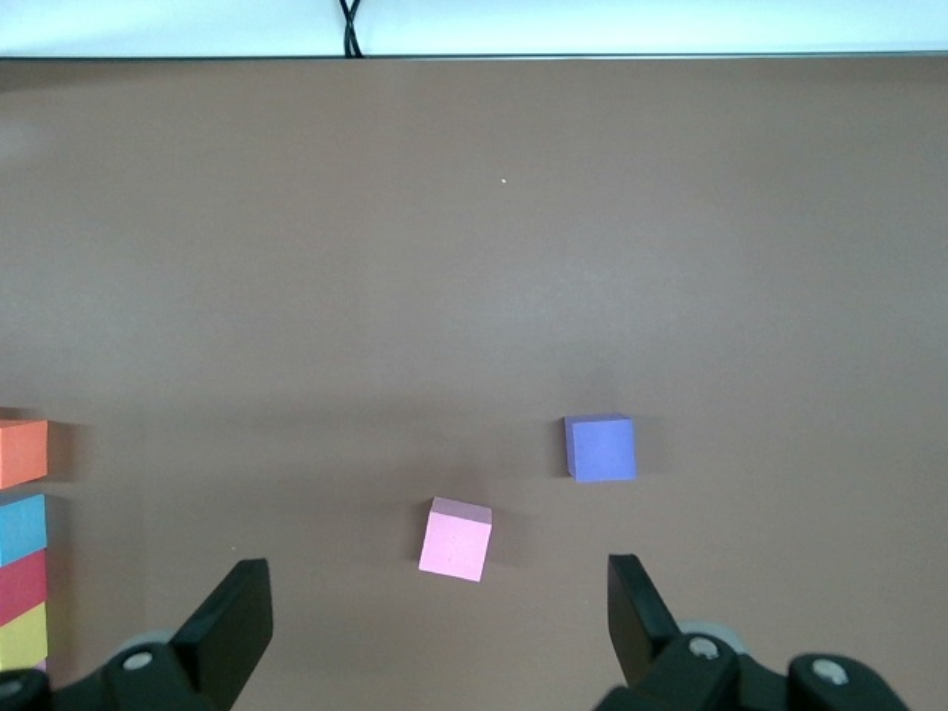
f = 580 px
If the image were cropped to keep only x < width / 2, would the red block near (24, 576) be cut out?
Answer:
no
Suppose someone exchanges the positions of the red block near (24, 576) and the blue block near (600, 440); where would the blue block near (600, 440) sit relative to the red block near (24, 576) in the photo, left or right?
Answer:
left
In image pixel coordinates, with x growing rightward, does the pink block near (459, 526) have a larger x value than the orange block near (21, 436)?
Answer:
yes
For an arm entering from the left edge of the camera's view, which of the orange block near (21, 436) or the blue block near (600, 440) is first in line?
Answer:
the orange block
If the photo were read like a map with north at the top, which of the red block near (24, 576) or the blue block near (600, 440) would be further south?
Answer:
the red block
